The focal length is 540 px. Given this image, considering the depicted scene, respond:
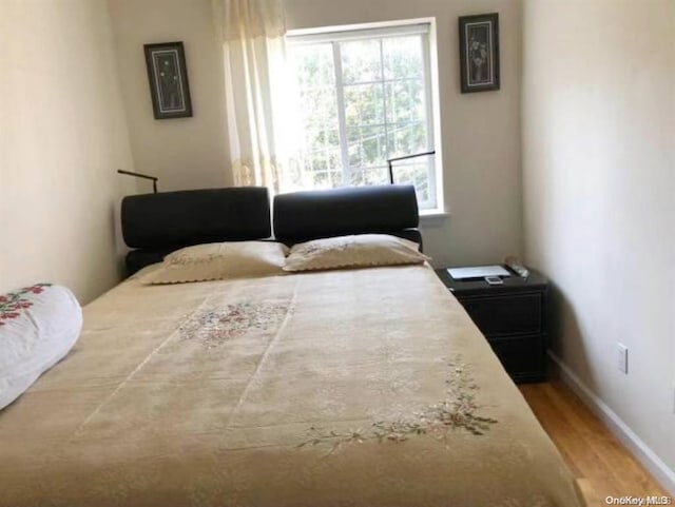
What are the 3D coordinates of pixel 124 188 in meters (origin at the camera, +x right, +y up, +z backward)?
(-1.29, 0.40, -3.25)

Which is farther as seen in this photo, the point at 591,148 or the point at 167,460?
the point at 591,148

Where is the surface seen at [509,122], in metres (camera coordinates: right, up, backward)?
(1.00, 0.76, -3.12)

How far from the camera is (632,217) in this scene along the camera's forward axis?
1967mm

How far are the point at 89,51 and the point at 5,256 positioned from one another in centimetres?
134

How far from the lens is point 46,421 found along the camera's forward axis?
1307mm

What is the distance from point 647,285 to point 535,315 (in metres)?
0.87

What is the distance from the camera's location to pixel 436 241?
3.26 meters

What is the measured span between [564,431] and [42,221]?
2.49 m

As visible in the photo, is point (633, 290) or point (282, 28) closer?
point (633, 290)

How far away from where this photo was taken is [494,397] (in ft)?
4.08

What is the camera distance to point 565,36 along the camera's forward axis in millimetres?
2430

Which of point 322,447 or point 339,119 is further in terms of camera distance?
point 339,119

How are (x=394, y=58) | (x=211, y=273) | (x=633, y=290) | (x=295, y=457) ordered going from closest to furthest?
1. (x=295, y=457)
2. (x=633, y=290)
3. (x=211, y=273)
4. (x=394, y=58)

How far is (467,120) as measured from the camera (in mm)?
3117

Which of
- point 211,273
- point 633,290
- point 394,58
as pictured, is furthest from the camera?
point 394,58

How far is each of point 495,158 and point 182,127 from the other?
1865 mm

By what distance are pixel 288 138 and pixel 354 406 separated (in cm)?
215

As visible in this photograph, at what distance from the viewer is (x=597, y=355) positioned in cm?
238

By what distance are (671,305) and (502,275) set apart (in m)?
1.14

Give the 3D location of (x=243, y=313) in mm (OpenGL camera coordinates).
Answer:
(-368, -234, -2094)

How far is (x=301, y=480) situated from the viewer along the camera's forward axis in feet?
3.40

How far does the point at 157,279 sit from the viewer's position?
2.68 metres
